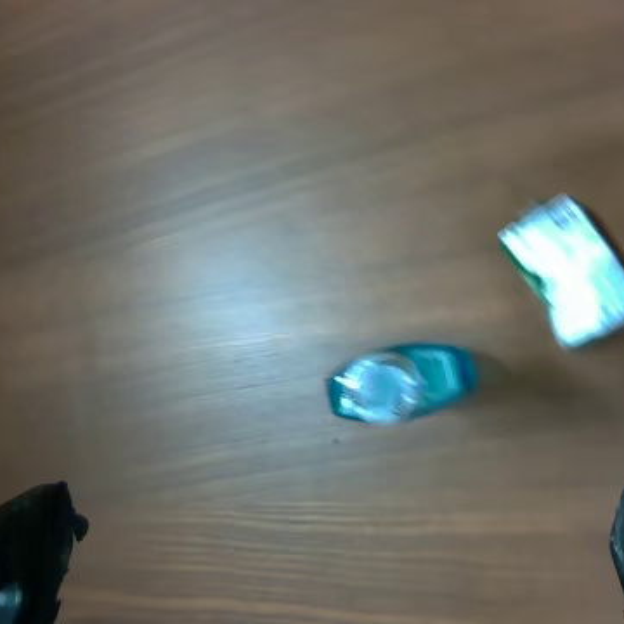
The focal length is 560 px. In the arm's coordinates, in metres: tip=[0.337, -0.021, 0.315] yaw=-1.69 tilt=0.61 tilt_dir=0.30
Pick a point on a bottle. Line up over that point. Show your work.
Bottle: at (401, 382)
Spot straight below the gripper: (467, 402)
Offset right in the image: about -0.017 m
Offset up in the image: about 0.019 m
Image right, in the arm's axes = (cos(yaw), sin(yaw)) = (cos(-1.69), sin(-1.69)) = (-0.119, -0.993)
Image up, in the arm's axes = (-sin(yaw), cos(yaw)) = (0.993, -0.119)
Move = offset right * image right + offset up * image up = -0.017 * (-0.119, -0.993) + 0.019 * (0.993, -0.119) = (0.021, 0.015) m
Target = tip + move = (0.337, -0.021) + (0.021, 0.015) = (0.358, -0.006) m
Length of the move = sqrt(0.021^2 + 0.015^2) = 0.026 m
Lined up before the move (within 0.02 m)? 0.026 >= 0.02, so no
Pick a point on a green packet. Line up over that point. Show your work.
Green packet: at (565, 260)
Spot straight below the gripper: (467, 402)
Offset right in the image: about 0.066 m
Offset up in the image: about 0.095 m
Image right, in the arm's axes = (cos(yaw), sin(yaw)) = (cos(-1.69), sin(-1.69)) = (-0.119, -0.993)
Image up, in the arm's axes = (-sin(yaw), cos(yaw)) = (0.993, -0.119)
Move = offset right * image right + offset up * image up = 0.066 * (-0.119, -0.993) + 0.095 * (0.993, -0.119) = (0.086, -0.077) m
Target = tip + move = (0.337, -0.021) + (0.086, -0.077) = (0.423, -0.098) m
Length of the move = sqrt(0.086^2 + (-0.077)^2) = 0.115 m
Lined up before the move (within 0.02 m)? 0.115 >= 0.02, so no
